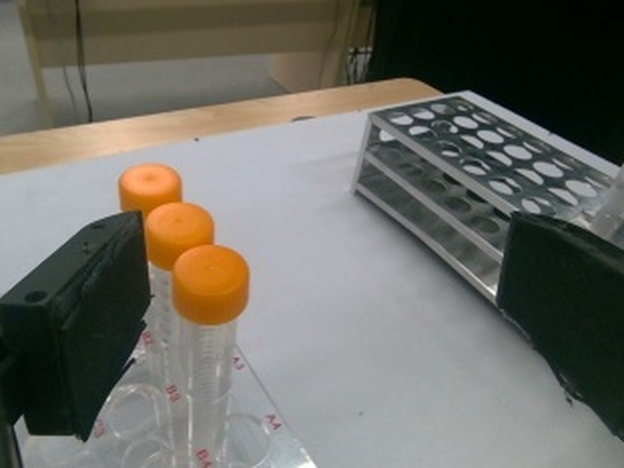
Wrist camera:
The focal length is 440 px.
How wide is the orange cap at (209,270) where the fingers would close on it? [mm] 19
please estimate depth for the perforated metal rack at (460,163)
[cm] 28.1
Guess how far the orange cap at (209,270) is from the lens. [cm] 11.6
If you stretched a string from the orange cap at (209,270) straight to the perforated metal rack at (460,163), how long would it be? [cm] 22.0
